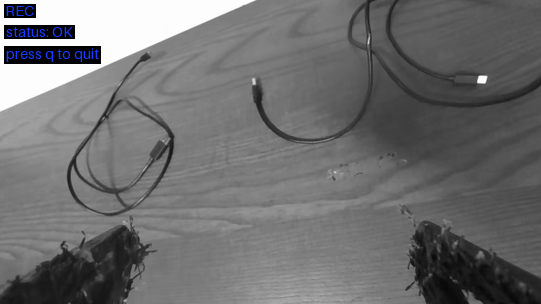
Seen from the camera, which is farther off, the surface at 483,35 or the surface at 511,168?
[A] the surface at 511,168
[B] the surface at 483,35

B

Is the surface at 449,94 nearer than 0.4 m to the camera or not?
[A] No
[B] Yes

B

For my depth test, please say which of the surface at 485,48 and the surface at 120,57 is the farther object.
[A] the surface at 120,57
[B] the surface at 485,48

A

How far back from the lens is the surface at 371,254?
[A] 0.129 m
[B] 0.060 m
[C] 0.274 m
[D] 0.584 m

C

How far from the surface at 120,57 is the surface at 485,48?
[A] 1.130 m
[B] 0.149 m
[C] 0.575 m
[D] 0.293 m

C

